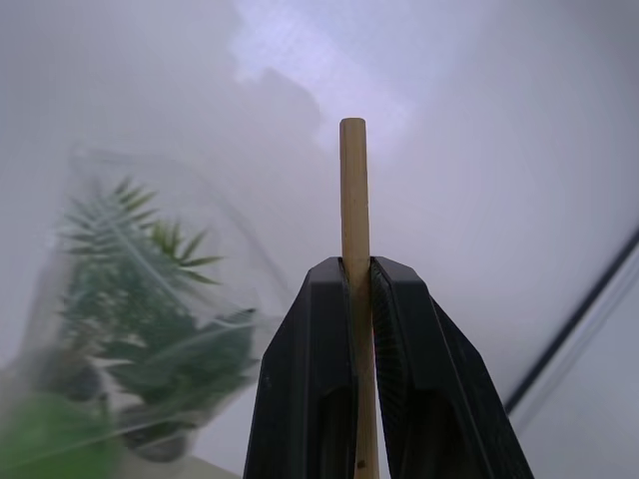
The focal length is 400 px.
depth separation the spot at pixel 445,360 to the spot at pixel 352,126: 4.4 centimetres.
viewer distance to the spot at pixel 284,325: 7.3 centimetres.
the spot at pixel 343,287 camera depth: 7.9 centimetres.
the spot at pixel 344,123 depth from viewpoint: 10.9 centimetres.
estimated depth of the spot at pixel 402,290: 7.6 centimetres.
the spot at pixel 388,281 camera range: 8.0 centimetres.
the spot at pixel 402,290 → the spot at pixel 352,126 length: 5.2 centimetres.
